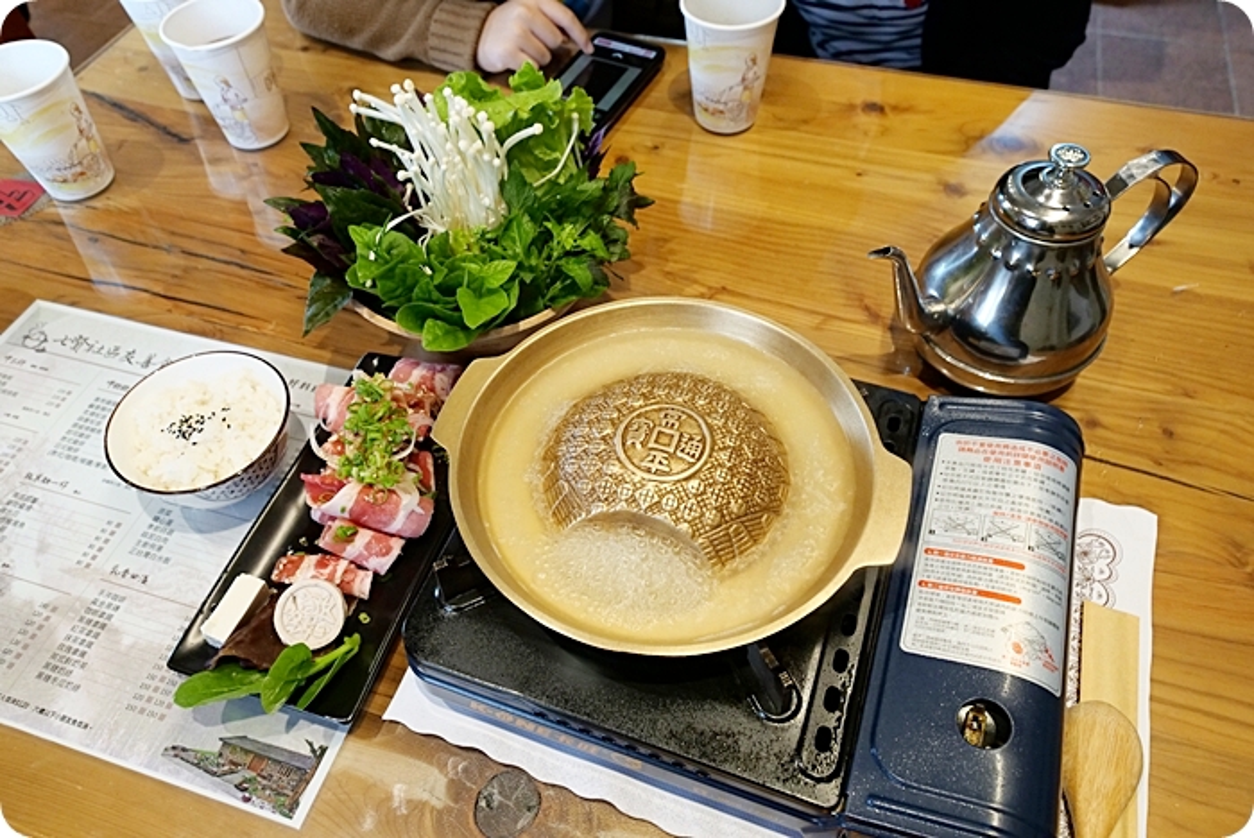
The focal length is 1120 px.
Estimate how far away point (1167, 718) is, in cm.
62.2
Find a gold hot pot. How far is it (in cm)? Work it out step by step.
Pixel: (717, 545)
Opposite edges: (438, 423), (907, 491)
Apparent size = √((907 − 438)² + (491 − 423)²) = 474 px
Real size ≈ 26.9 cm
Depth = focal length × real size / apparent size = 1120 × 26.9 / 474 = 63.6 cm
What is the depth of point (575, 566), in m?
0.61
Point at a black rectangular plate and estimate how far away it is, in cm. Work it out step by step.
Pixel: (301, 536)
Opposite edges: (305, 711), (395, 357)
Apparent size = √((395 − 305)² + (711 − 357)²) = 365 px
Real size ≈ 22.3 cm
Depth = focal length × real size / apparent size = 1120 × 22.3 / 365 = 68.4 cm
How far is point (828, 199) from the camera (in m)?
0.89
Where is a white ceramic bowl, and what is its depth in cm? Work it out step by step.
Pixel: (178, 380)
Opposite edges: (104, 450), (291, 403)
Apparent size = √((291 − 104)² + (450 − 403)²) = 193 px
Real size ≈ 12.6 cm
Depth = focal length × real size / apparent size = 1120 × 12.6 / 193 = 73.1 cm
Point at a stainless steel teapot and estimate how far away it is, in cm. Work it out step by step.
Pixel: (1030, 273)
Opposite edges: (930, 362), (1170, 151)
Apparent size = √((1170 − 930)² + (362 − 151)²) = 320 px
Real size ≈ 19.6 cm
Depth = focal length × real size / apparent size = 1120 × 19.6 / 320 = 68.6 cm
